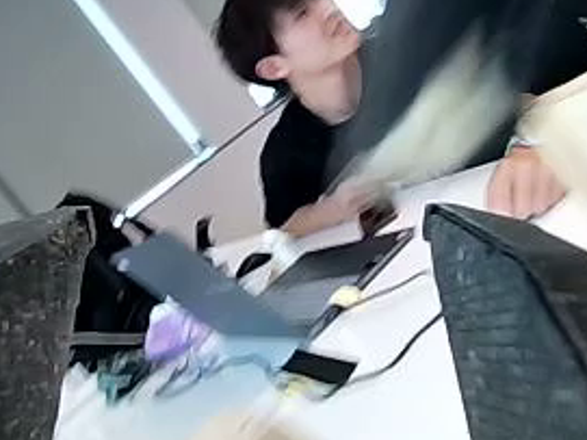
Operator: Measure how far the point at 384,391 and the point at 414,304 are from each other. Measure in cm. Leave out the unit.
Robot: 14.1
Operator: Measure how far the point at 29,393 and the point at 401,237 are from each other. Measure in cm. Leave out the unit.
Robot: 85.7
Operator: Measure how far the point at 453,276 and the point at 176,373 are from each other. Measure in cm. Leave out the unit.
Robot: 101.6
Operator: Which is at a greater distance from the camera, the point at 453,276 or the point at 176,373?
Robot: point at 176,373
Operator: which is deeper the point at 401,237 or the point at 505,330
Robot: point at 401,237
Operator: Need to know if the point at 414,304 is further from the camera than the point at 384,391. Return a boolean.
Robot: True
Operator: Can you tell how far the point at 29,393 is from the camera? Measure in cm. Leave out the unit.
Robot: 7.8
